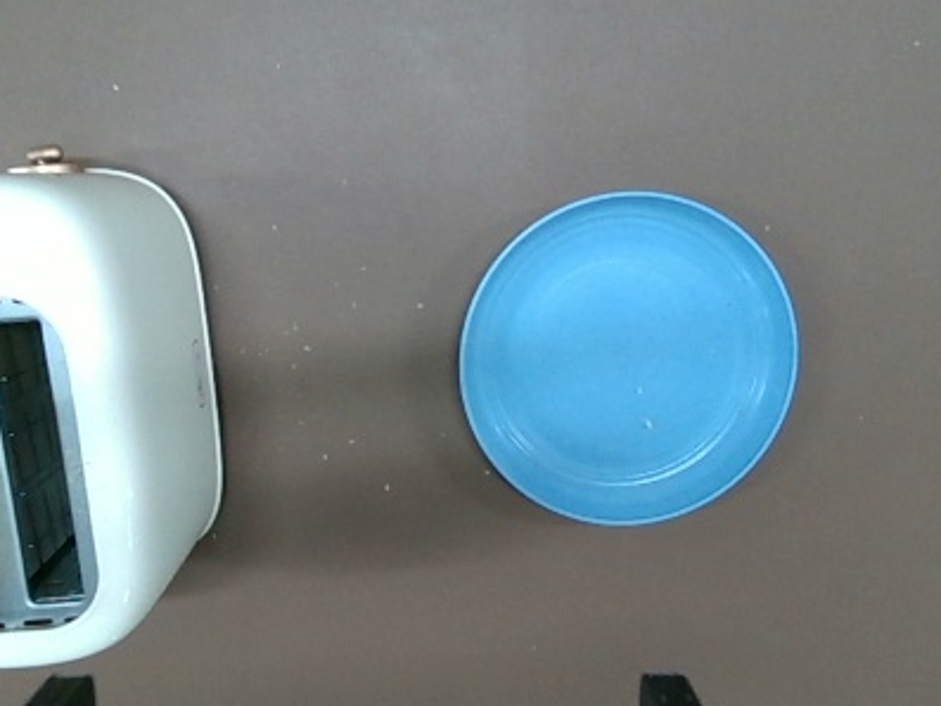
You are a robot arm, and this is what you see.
Input: If air were blown at the toaster from the photo's middle outward, which way would the toaster be pushed, right or left?
Options: right | left
Output: left
Input: If this photo were cropped to just its right half, would most of the toaster survive the crop?
Options: yes | no
Output: no
